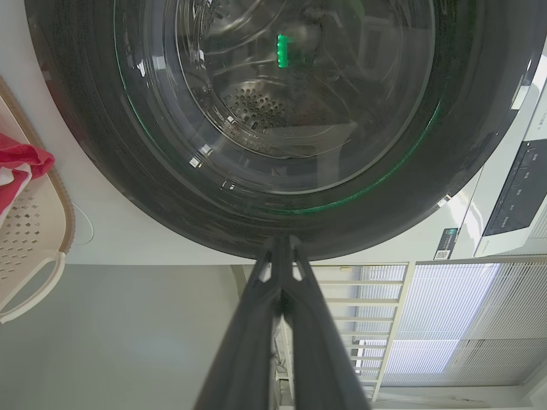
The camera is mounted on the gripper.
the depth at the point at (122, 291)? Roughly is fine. Estimated at 29 in.
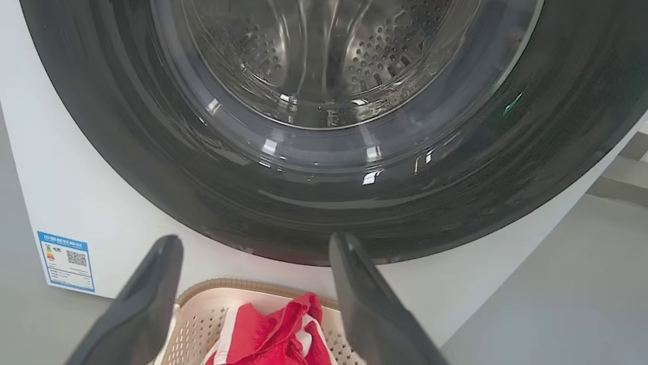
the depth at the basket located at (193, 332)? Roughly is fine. Estimated at 18 in.
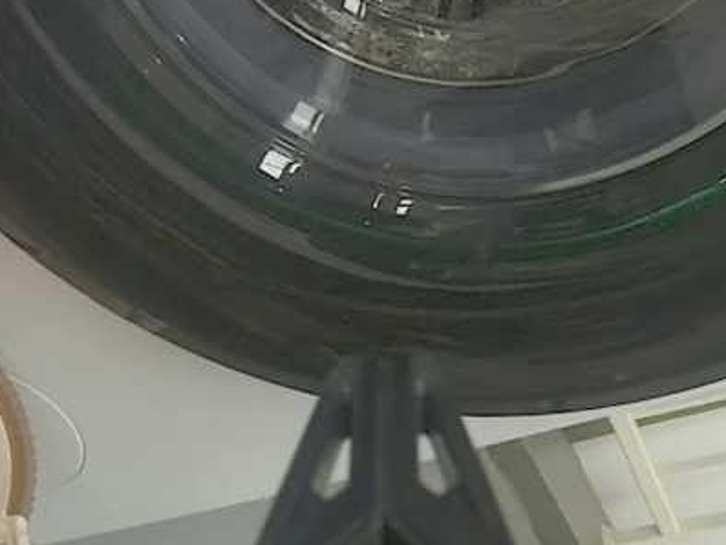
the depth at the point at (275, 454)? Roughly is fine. Estimated at 20 in.
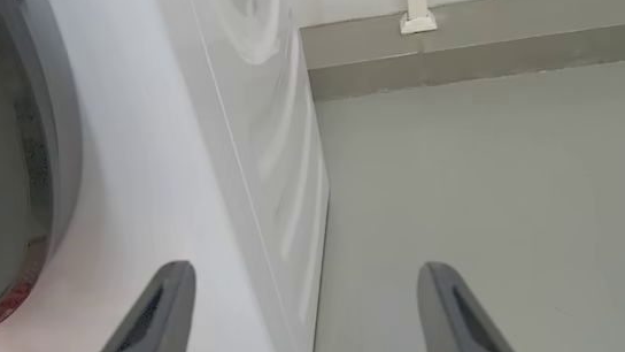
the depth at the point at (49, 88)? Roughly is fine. Estimated at 13 in.
